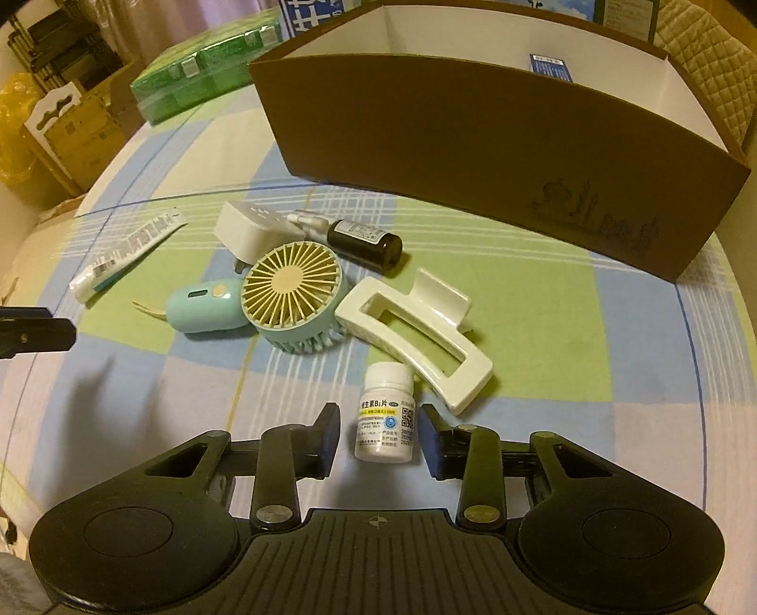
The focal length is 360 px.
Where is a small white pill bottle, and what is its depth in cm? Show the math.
Location: (387, 404)
Edge pixels: (382, 462), (390, 362)
Span in the image = sqrt((390 - 382)^2 + (462 - 362)^2) = 100 px
Actual span: about 4.8 cm
Distance = focal length * actual span / span in the image = 360 * 4.8 / 100 = 17.3 cm
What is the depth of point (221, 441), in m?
0.09
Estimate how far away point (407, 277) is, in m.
0.23
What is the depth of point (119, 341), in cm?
23.9
